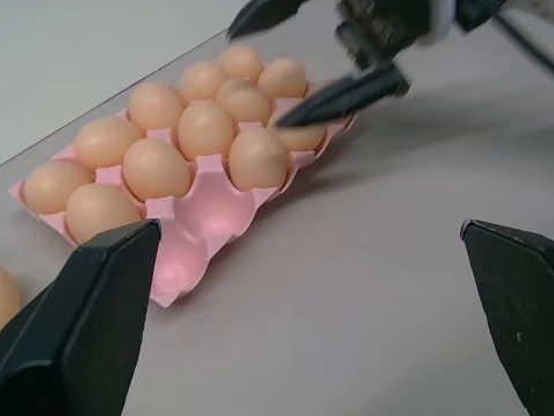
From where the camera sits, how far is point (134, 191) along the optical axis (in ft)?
0.897

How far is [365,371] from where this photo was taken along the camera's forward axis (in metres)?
0.234

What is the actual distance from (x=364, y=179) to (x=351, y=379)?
15.0 cm

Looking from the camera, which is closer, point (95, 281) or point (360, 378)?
point (95, 281)

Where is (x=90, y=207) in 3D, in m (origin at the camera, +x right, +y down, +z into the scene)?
(-0.102, 0.000, 0.246)

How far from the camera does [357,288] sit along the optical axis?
0.881ft

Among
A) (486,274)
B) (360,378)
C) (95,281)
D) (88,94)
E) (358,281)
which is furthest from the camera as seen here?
(88,94)

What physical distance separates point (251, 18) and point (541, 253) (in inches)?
10.24

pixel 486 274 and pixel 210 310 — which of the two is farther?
pixel 210 310

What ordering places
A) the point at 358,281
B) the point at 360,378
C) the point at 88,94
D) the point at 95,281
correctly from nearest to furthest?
the point at 95,281 < the point at 360,378 < the point at 358,281 < the point at 88,94

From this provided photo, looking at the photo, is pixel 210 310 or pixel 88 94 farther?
pixel 88 94

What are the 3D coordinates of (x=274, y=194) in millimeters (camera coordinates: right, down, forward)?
(-2, -8, 289)

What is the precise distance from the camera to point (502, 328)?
89 millimetres

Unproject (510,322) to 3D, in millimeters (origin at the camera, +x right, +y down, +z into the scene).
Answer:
(44, 21, 85)

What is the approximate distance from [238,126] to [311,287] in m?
0.121

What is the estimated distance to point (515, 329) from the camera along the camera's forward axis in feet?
0.275

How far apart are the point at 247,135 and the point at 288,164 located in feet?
0.110

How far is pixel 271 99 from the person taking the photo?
345mm

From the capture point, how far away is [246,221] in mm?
272

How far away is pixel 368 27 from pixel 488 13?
0.224ft

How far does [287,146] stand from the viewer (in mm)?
302

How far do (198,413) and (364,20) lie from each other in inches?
9.22

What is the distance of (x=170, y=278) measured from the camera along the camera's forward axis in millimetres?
248
